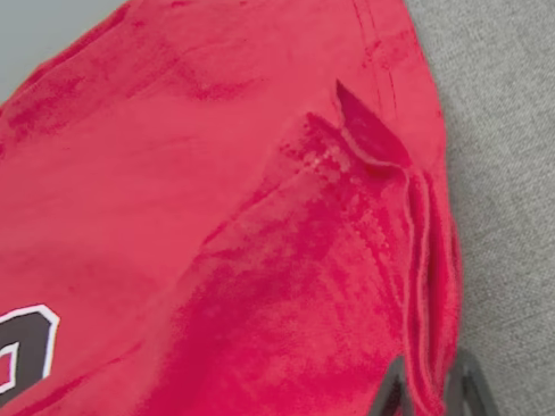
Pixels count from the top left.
In this picture, how far from the camera is pixel column 75, row 356?
Options: 84 millimetres | 394 millimetres | 182 millimetres
Answer: 182 millimetres
Give an estimate of the distance between pixel column 54, row 388 and pixel column 245, row 63.
Options: 238 millimetres | 128 millimetres | 69 millimetres
Answer: 128 millimetres
How far away does pixel column 54, row 388 sit from the point where this was shot?
Options: 80 millimetres | 37 millimetres | 171 millimetres
Answer: 171 millimetres
Distance of pixel column 214, row 200 from the lens?
Options: 193 millimetres | 304 millimetres | 122 millimetres | 77 millimetres
Answer: 193 millimetres
Say the depth of pixel column 239, row 175.
Options: 193 millimetres | 102 millimetres | 54 millimetres
Answer: 193 millimetres
